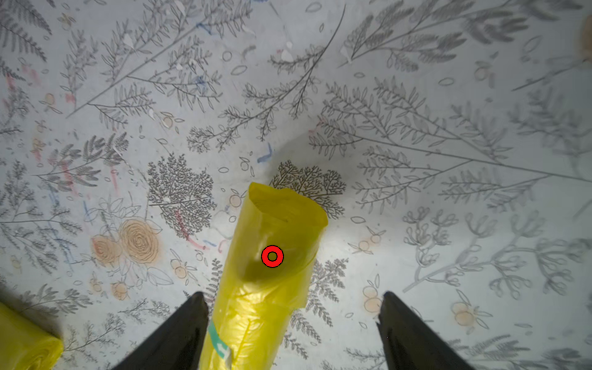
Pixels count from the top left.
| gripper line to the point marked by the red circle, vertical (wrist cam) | 1.3 centimetres up |
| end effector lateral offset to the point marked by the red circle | 1.1 centimetres to the left |
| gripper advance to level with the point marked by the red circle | 1.4 centimetres |
